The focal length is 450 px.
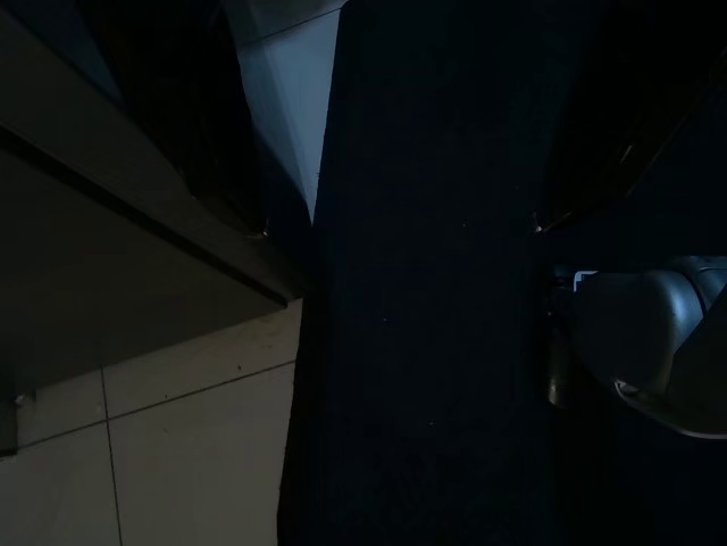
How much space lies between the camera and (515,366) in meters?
0.603

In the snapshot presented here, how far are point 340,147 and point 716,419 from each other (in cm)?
62.5

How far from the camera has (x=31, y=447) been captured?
2.481ft

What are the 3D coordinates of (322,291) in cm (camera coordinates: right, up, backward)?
(-6.3, -1.4, -67.9)

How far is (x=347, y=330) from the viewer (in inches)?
26.03

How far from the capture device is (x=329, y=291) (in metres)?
0.681

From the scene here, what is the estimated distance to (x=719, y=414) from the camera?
0.229 m

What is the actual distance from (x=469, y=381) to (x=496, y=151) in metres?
0.345

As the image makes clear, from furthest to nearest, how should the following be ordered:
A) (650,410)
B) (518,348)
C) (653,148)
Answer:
(518,348), (650,410), (653,148)

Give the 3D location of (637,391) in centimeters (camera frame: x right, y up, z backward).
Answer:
(18.2, -7.2, -29.6)

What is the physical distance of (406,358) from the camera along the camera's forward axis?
634mm

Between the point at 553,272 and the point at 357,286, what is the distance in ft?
0.910

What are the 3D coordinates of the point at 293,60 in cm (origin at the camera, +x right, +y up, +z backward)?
(-12.7, 40.0, -80.4)

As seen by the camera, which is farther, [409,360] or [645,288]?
[409,360]

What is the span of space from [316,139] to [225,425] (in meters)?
0.480

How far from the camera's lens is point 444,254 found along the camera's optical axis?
65.8 cm

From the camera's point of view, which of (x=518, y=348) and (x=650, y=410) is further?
(x=518, y=348)

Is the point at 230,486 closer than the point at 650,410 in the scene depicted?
No

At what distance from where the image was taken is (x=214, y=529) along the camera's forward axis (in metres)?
0.643

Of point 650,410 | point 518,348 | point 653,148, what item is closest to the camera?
point 653,148

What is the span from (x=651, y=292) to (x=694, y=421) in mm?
78

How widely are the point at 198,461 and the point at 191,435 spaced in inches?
1.59

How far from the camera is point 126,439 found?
718 millimetres
